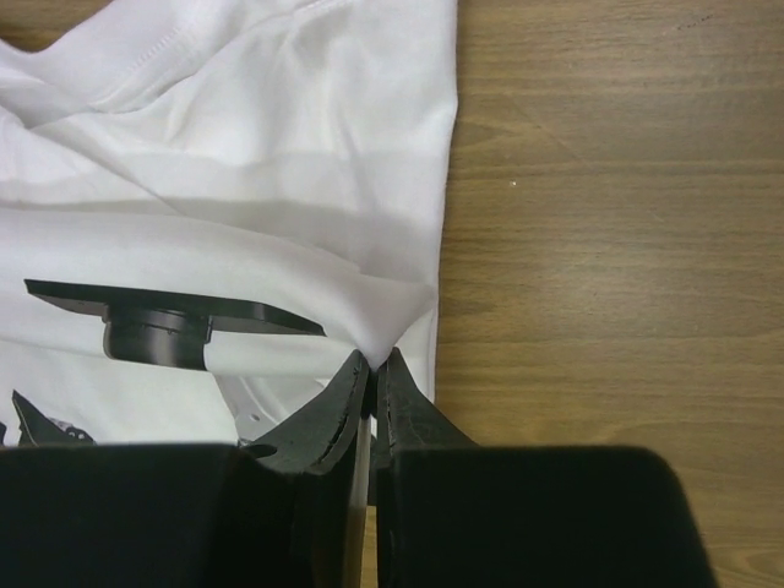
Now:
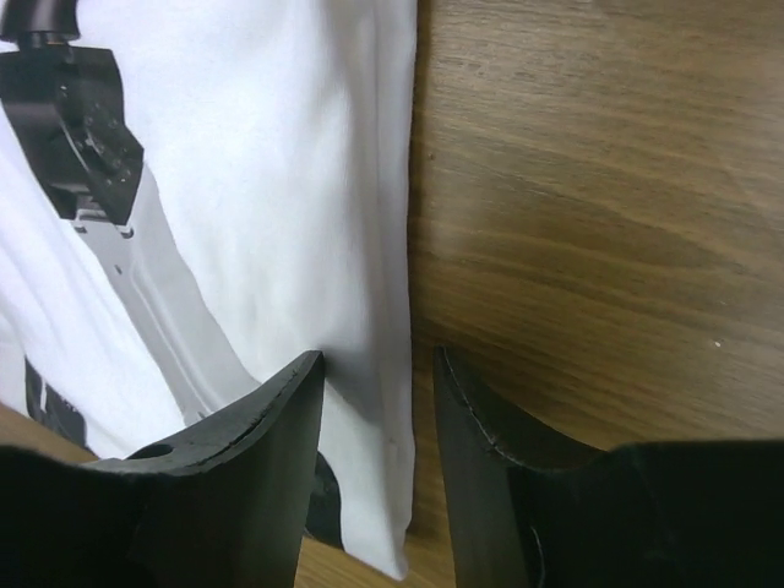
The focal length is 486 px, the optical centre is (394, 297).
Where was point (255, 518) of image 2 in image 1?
on the gripper
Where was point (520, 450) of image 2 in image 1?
on the gripper
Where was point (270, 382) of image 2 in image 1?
on the gripper
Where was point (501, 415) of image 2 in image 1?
on the gripper
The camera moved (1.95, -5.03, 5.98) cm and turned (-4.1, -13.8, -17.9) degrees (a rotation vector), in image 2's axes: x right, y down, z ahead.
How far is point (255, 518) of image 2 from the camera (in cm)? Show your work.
In image 1: it moves with the camera, so can't triangulate
Estimated depth ~ 7.5 cm
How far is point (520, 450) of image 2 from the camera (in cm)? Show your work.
In image 1: it moves with the camera, so can't triangulate
Estimated depth ~ 7.3 cm
